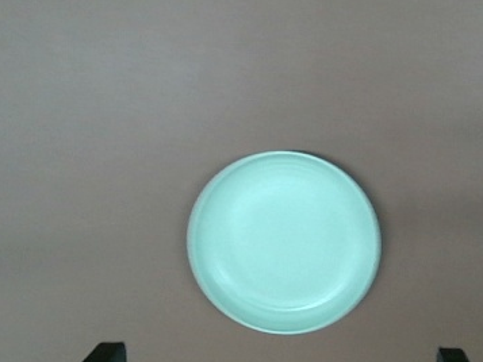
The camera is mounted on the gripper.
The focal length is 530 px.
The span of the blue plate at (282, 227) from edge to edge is 20.2 cm.
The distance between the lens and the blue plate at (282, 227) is 56.9 cm.
